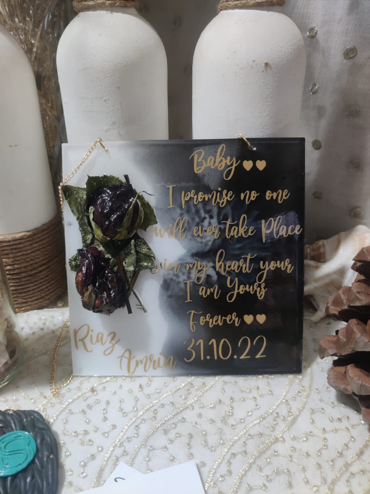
The dried rose bud seen at (99, 282) is roughly 28 mm across.
To fit around the resin square plaque, the fingers should spread 162 mm.
The longest measurement of the dried rose bud seen at (99, 282) is around 44 mm.
The overall length of the rose stem seen at (133, 290) works out to 89 mm.
